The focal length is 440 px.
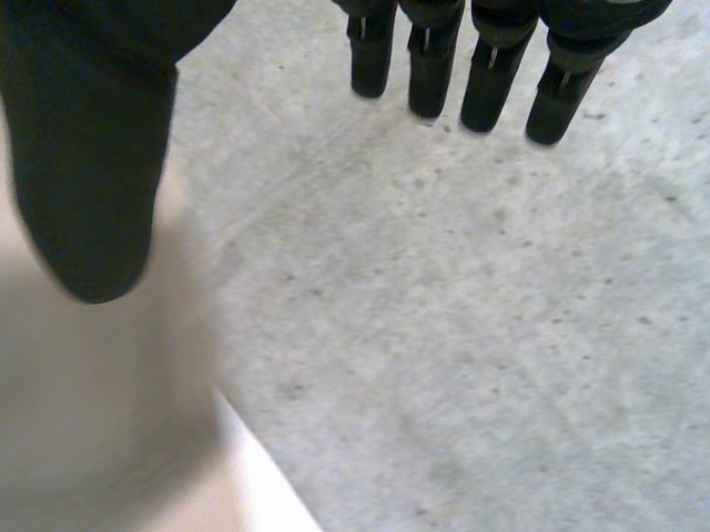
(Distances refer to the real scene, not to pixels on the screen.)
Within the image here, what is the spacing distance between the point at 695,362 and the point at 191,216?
63.0 cm

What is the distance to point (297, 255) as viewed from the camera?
0.557 metres

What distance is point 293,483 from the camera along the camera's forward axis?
0.521 m

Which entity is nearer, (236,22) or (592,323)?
(592,323)

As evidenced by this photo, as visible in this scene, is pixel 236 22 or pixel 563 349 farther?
pixel 236 22

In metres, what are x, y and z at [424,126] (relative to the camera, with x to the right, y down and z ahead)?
(0.093, -0.173, 0.557)

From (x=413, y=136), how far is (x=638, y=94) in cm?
27.6

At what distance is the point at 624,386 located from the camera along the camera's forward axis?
490 millimetres

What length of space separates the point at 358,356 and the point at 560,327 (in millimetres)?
239

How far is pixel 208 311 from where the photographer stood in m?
0.564

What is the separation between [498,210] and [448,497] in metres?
0.342

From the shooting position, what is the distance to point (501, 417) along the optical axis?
0.502 metres

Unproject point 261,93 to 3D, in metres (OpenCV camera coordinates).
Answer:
(-0.122, -0.229, 0.592)

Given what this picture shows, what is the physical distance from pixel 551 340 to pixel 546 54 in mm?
356

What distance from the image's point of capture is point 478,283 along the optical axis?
52.4 centimetres

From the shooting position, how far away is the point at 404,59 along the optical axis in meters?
0.571

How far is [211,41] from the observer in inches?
24.08

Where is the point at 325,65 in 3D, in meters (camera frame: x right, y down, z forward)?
(-0.034, -0.264, 0.585)

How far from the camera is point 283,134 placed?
22.85 inches

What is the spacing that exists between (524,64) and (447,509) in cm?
54.8
